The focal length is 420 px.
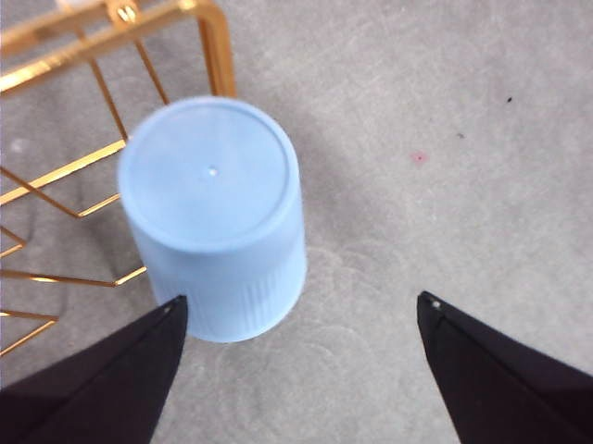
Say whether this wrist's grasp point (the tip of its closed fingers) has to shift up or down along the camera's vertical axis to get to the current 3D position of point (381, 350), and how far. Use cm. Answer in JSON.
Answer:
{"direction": "down", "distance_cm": 5.5}

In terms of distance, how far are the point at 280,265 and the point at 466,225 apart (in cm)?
18.7

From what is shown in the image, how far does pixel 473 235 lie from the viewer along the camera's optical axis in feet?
0.972

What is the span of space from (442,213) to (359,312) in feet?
0.305

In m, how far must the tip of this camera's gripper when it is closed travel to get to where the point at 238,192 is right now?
0.042

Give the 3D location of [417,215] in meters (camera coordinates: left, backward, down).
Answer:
(-0.080, -0.297, -0.005)

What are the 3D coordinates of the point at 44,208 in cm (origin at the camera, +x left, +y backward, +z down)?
(17.0, -27.8, -0.9)

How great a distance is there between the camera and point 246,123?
0.473 ft

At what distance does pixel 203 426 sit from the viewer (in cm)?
24.8

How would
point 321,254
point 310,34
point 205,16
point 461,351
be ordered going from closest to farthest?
point 461,351
point 205,16
point 321,254
point 310,34

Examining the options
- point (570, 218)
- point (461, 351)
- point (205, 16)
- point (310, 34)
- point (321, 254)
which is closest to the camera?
point (461, 351)

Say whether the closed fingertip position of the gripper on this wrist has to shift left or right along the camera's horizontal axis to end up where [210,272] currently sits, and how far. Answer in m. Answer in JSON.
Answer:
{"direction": "left", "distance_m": 0.031}

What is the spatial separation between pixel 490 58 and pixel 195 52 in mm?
233

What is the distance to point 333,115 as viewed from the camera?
0.314 metres

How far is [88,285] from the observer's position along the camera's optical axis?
26.6cm

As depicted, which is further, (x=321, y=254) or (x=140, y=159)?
(x=321, y=254)

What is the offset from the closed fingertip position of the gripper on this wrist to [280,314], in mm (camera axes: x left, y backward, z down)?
(11, -67, 17)

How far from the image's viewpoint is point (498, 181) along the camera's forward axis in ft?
1.015

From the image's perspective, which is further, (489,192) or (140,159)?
(489,192)

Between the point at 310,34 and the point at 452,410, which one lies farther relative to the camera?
the point at 310,34

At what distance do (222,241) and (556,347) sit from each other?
10.04 inches

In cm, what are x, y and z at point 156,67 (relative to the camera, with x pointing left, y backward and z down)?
(10.9, -31.4, -11.5)

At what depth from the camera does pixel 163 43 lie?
1.052 feet

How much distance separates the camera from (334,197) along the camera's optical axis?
0.296 meters

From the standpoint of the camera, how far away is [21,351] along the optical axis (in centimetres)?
25.3

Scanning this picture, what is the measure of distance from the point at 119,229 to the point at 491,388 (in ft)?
0.813

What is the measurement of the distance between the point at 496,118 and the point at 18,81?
31.2cm
